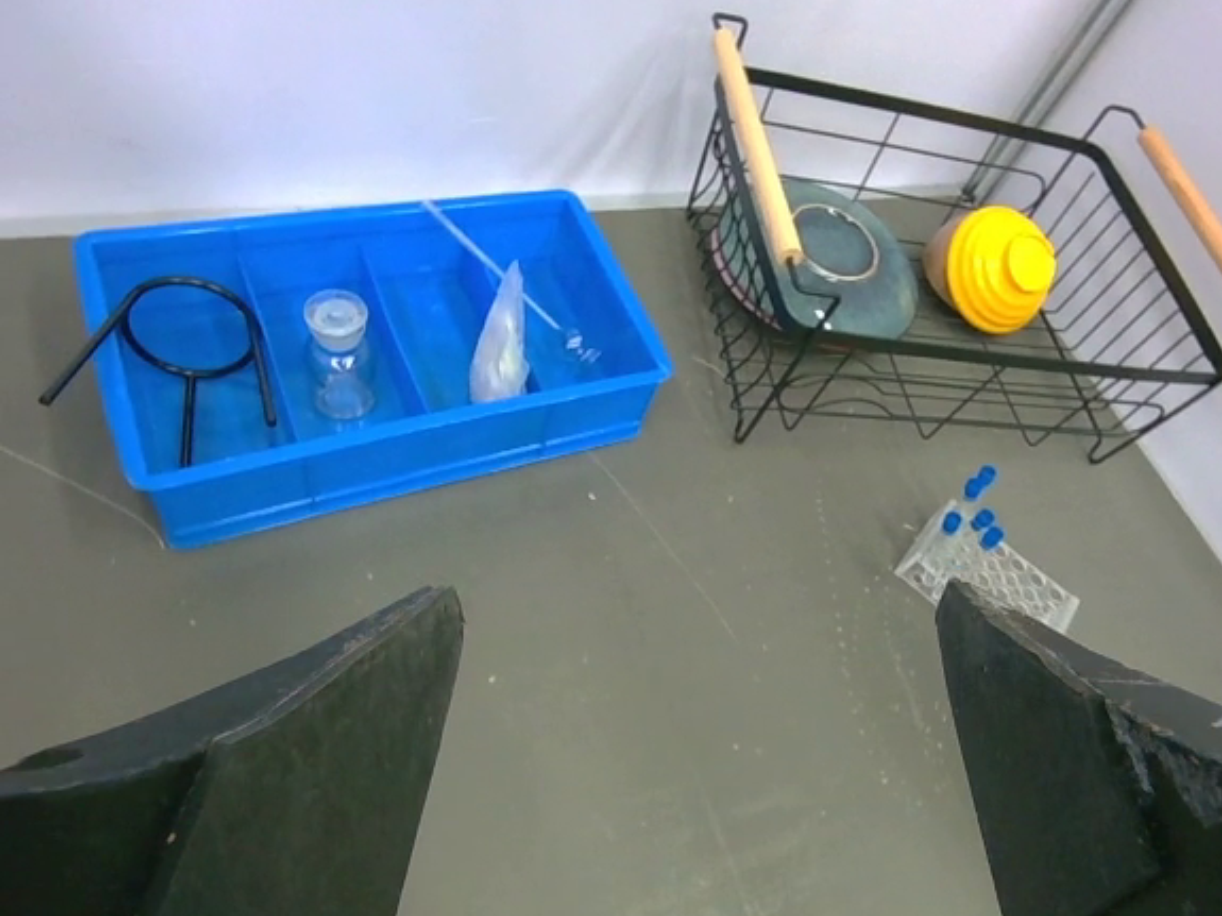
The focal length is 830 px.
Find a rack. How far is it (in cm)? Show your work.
Position in the image: (1121, 349)
Endpoints: (978, 425), (996, 120)
Size in the image = sqrt((996 - 978)^2 + (425 - 120)^2) = 306 px
Real size: about 29.9 cm
Distance from the camera = focal length * real size / size in the image = 830 * 29.9 / 306 = 81.1 cm
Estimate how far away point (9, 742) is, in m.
0.444
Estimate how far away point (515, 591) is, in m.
0.573
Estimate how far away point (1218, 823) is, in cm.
6.8
